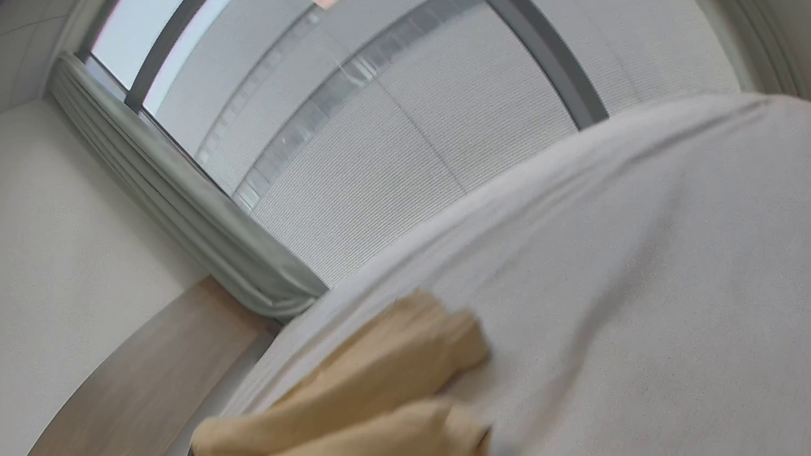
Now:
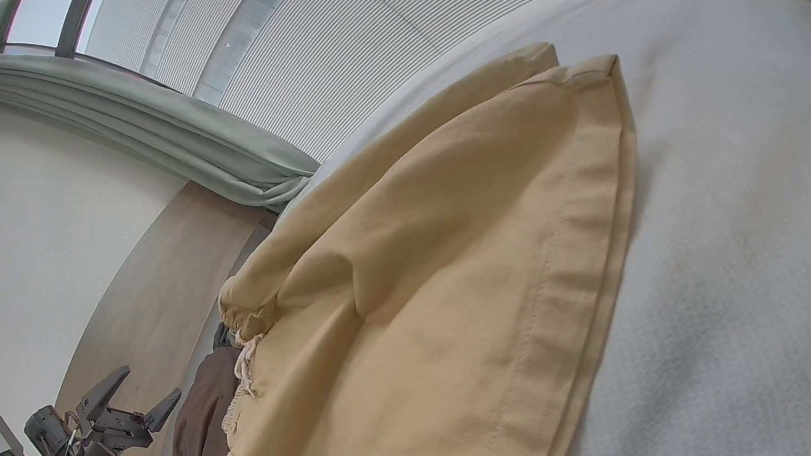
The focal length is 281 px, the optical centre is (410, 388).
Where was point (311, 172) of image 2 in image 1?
[318, 294]
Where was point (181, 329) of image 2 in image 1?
[167, 417]
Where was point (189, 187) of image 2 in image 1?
[208, 280]
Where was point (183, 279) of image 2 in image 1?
[180, 369]
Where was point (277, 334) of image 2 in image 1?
out of view
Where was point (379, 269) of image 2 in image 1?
out of view
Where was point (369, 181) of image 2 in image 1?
[298, 433]
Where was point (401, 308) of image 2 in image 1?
out of view
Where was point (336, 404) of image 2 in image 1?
out of view
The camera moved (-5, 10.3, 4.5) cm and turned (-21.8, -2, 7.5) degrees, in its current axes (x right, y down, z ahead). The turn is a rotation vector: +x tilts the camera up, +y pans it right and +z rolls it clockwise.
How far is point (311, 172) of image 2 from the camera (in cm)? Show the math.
Match in image 1: (318, 294)
Lens distortion: too large to triangulate
Depth by eye: about 99.7 cm
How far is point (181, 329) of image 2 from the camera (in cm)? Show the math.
Match in image 1: (167, 417)
Lens distortion: too large to triangulate
Depth by eye: about 80.4 cm
